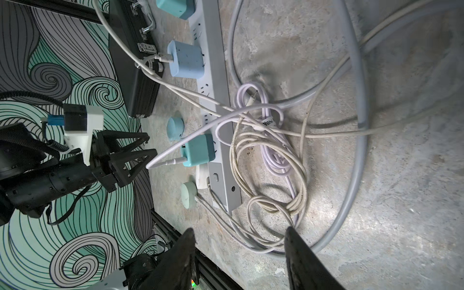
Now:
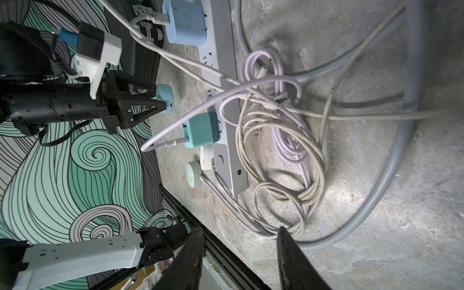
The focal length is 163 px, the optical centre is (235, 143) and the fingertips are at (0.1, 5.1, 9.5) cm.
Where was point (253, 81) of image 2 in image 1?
[244, 108]
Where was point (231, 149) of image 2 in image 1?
[225, 166]
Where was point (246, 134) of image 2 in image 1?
[239, 152]
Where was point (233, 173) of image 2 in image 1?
[228, 190]
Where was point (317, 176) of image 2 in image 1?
[301, 186]
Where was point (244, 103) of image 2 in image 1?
[236, 126]
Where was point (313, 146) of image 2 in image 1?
[295, 160]
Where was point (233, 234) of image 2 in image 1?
[228, 254]
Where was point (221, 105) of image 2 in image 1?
[216, 127]
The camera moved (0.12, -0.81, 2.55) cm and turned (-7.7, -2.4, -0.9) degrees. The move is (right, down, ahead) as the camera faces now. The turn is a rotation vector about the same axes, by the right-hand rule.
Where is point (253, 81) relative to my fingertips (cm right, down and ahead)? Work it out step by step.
Same point in image 1: (244, 108)
Lens distortion: small
Corrected for the turn = (244, 108) rotated by (7.7, 2.4, 0.9) degrees = (252, 84)
Disparity in y = 84 − 81 = 3 px, too small to triangulate
Depth ≈ 14.3 cm
Right of the camera ≈ 1.5 cm
Down from the camera ≈ -5.1 cm
Offset = (right, down, depth) − fingertips = (1.5, -5.1, 14.3) − (0.1, 5.1, 9.5) = (1.4, -10.2, 4.8) cm
If I closed now, would that point be between the fingertips? no
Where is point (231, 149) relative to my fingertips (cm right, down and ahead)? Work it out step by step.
Same point in image 1: (225, 166)
Lens distortion: small
Corrected for the turn = (225, 166) rotated by (7.7, 2.4, 0.9) degrees = (232, 144)
Disparity in y = 144 − 149 = -5 px, too small to triangulate
Depth ≈ 23.4 cm
Right of the camera = (x − centre x) × depth / focal length = (231 − 235) × 23.4 / 163 = -0.6 cm
Down from the camera = (y − centre y) × depth / focal length = (149 − 143) × 23.4 / 163 = 0.9 cm
Offset = (right, down, depth) − fingertips = (-0.6, 0.9, 23.4) − (0.1, 5.1, 9.5) = (-0.7, -4.2, 13.9) cm
If I closed now, would that point be between the fingertips? no
